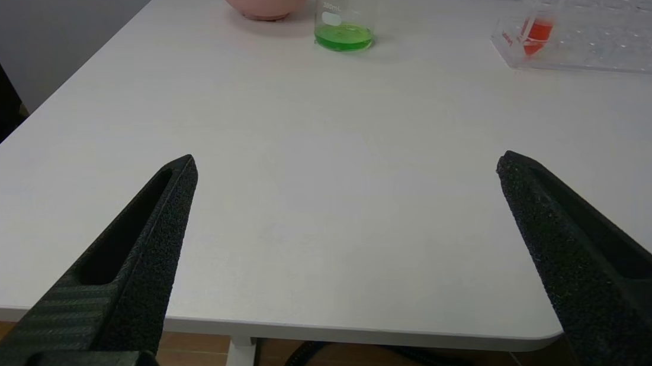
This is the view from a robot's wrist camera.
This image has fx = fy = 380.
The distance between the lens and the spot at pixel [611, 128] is 15.0 inches.
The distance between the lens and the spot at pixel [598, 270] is 3.1 inches.
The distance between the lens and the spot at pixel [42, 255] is 9.2 inches.
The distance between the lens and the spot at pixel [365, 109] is 14.8 inches.
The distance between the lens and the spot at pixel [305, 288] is 9.1 inches.
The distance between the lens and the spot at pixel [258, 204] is 10.9 inches.
